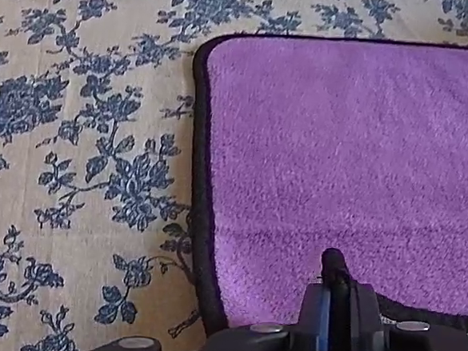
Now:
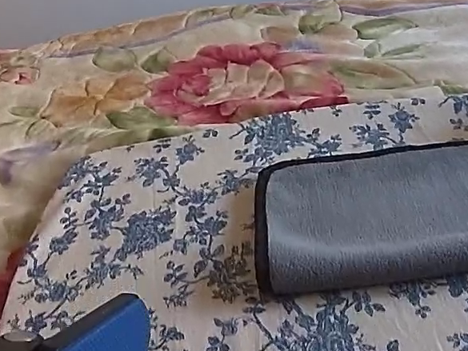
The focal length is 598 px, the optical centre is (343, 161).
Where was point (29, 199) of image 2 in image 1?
out of view
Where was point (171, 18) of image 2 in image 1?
out of view
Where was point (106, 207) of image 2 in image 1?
out of view
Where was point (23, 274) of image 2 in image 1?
out of view
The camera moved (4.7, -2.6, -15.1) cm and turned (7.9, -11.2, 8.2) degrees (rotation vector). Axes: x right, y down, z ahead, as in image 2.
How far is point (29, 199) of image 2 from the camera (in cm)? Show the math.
In image 1: out of view, so can't triangulate
Estimated depth ≈ 56.6 cm
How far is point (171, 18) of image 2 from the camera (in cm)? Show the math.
In image 1: out of view, so can't triangulate
Estimated depth ≈ 99.4 cm
